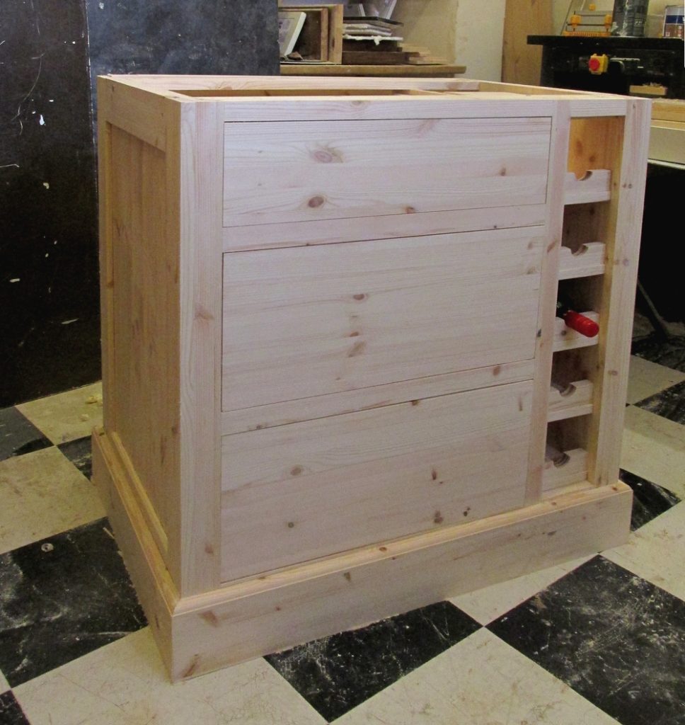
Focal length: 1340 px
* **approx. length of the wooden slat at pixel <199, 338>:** 0.7m
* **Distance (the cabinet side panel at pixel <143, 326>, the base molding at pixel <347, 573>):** 0.5m
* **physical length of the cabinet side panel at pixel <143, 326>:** 0.7m
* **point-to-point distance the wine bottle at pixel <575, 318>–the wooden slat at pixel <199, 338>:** 0.7m
